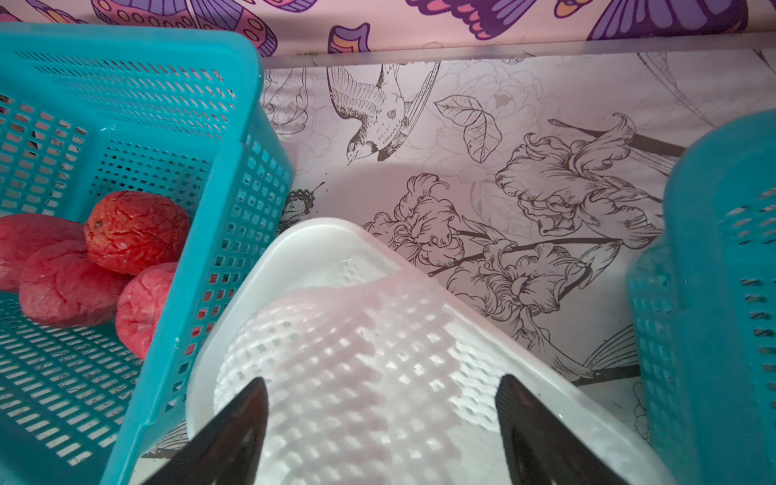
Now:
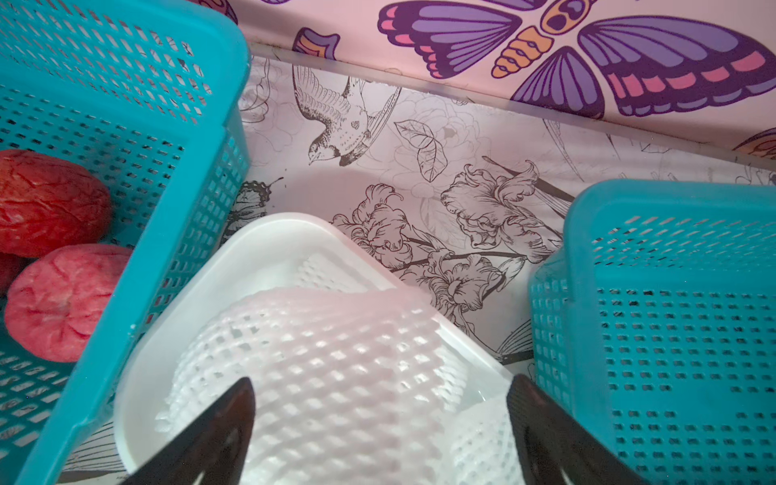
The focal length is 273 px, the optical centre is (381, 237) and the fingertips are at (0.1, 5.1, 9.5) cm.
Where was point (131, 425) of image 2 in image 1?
[197, 424]
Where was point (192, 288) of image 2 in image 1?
[239, 297]
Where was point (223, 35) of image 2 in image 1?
[238, 54]
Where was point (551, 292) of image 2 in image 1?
[660, 287]
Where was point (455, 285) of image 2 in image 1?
[521, 282]
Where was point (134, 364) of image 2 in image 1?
[198, 369]
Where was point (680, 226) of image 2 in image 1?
out of view
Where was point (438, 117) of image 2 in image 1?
[486, 85]
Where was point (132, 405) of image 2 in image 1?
[198, 406]
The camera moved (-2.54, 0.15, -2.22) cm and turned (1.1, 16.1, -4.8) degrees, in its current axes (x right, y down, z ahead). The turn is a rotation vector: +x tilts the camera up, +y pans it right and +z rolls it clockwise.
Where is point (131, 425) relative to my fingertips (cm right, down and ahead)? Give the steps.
In image 1: (197, 424)
Lens distortion: small
Without the rotation = (197, 424) rotated by (-1.1, -16.1, 4.8) degrees = (27, 466)
Parallax in x = 27 - 131 = -104 px
Pixels from centre = 27 - 381 = -354 px
Depth = (focal length * move right - pixels from centre * move ahead) / parallax = (273 * (-2.54) - (-354) * (-2.22)) / (-104) = (-693.42 - 785.88) / (-104) = -1479.3 / (-104) = 14.2 cm
Right of the camera: about -13.0 cm
Down from the camera: about 9.1 cm
From the fingertips = (right, down, depth) - fingertips = (-13.0, 9.1, 14.2) - (0.1, 5.1, 9.5) = (-13.1, 4.0, 4.7) cm
Between the fingers? no
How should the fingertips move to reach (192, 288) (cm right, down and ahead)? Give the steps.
In image 1: (239, 297)
Lens distortion: small
Without the rotation = (239, 297) rotated by (-1.1, -16.1, 4.8) degrees = (114, 298)
Parallax in x = 114 - 192 = -78 px
Pixels from centre = 114 - 381 = -267 px
Depth = (focal length * move right - pixels from centre * move ahead) / parallax = (273 * (-2.54) - (-267) * (-2.22)) / (-78) = (-693.42 - 592.74) / (-78) = -1286.16 / (-78) = 16.5 cm
Right of the camera: about -11.4 cm
Down from the camera: about 2.8 cm
From the fingertips = (right, down, depth) - fingertips = (-11.4, 2.8, 16.5) - (0.1, 5.1, 9.5) = (-11.5, -2.3, 7.0) cm
Between the fingers? no
